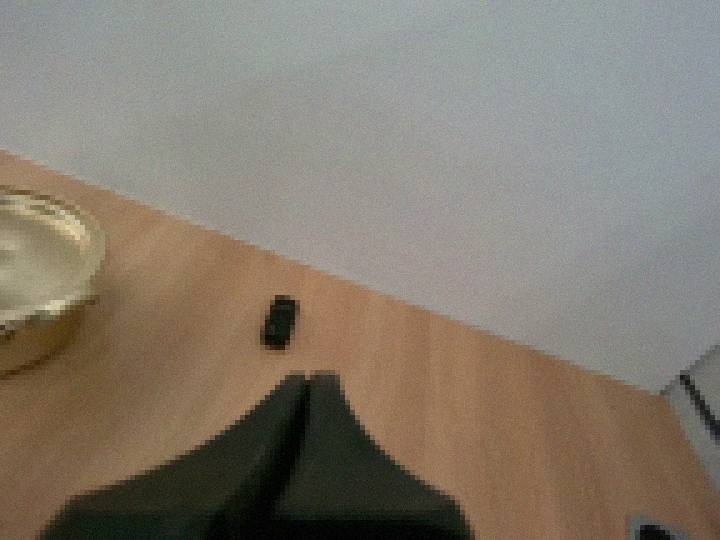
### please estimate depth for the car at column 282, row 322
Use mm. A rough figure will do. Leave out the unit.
427

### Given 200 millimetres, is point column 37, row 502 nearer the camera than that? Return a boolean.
False

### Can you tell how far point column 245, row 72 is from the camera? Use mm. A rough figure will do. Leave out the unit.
420

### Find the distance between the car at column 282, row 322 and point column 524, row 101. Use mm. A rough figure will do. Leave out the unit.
306

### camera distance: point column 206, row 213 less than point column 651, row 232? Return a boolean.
False

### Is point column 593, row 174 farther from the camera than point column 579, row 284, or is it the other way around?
point column 579, row 284

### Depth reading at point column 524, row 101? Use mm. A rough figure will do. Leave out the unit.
394

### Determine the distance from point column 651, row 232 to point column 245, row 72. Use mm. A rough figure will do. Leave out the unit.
438

